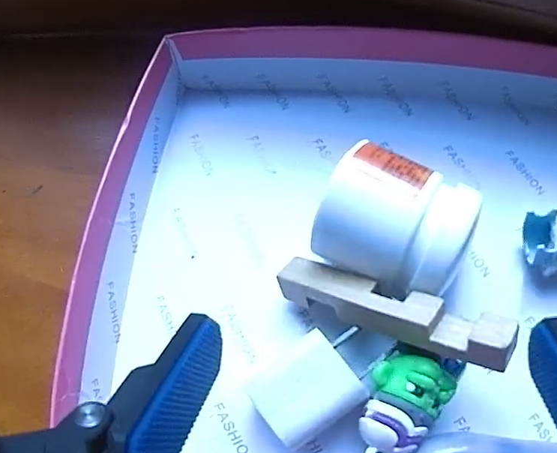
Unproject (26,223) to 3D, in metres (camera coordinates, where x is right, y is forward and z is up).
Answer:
(-0.119, 0.192, 0.000)

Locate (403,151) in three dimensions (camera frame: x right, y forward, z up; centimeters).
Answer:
(4.9, 17.6, 3.0)

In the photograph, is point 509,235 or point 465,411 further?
point 509,235

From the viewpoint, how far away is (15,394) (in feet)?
0.52

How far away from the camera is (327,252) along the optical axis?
13.5 centimetres

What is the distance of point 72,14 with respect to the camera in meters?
0.22

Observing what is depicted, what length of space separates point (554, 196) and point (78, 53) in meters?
0.26

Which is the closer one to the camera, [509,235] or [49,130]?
[509,235]

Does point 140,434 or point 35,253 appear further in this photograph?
point 35,253

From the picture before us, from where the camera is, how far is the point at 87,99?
0.713ft

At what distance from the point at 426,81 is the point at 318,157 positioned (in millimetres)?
58

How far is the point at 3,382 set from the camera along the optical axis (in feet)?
0.53

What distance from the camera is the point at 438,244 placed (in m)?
0.12

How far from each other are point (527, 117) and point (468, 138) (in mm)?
33

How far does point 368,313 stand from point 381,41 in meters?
0.11

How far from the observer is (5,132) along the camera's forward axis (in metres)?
0.22

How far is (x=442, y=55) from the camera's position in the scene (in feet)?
0.55

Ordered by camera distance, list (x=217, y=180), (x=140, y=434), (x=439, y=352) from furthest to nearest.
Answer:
1. (x=217, y=180)
2. (x=439, y=352)
3. (x=140, y=434)

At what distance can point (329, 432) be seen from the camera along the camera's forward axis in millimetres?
138

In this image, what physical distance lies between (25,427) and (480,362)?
17.0 cm

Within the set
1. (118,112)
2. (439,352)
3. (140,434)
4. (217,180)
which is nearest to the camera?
(140,434)

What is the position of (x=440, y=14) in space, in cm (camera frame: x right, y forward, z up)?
(6.5, 16.9, 8.9)

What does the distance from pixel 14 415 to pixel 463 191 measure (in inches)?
7.50
